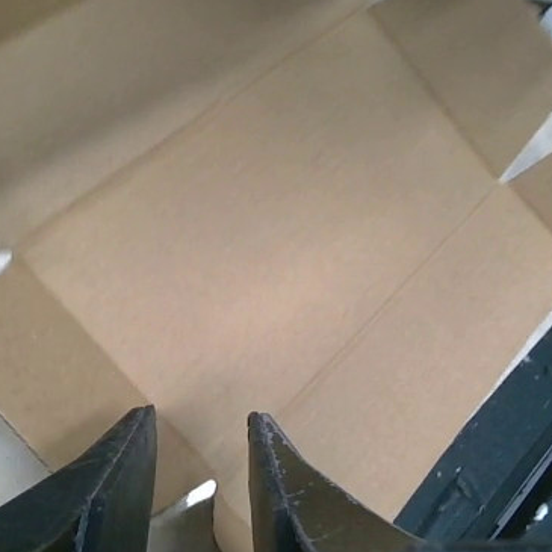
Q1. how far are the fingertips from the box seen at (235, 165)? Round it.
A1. roughly 9 cm

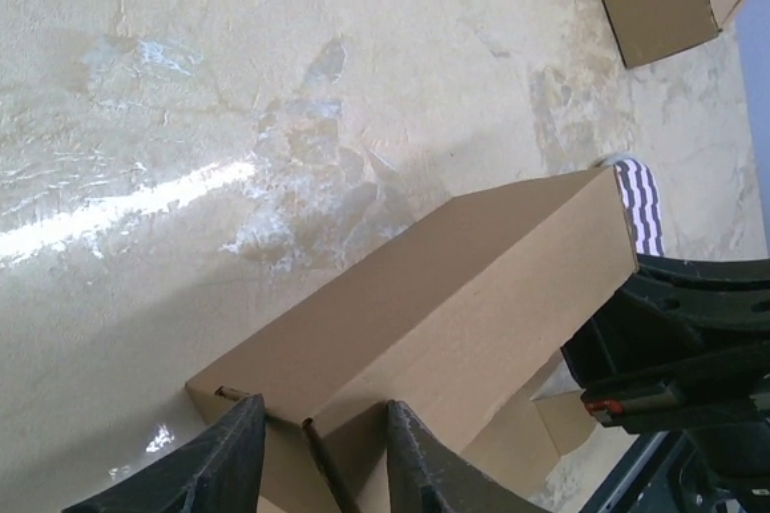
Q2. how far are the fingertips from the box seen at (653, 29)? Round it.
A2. roughly 40 cm

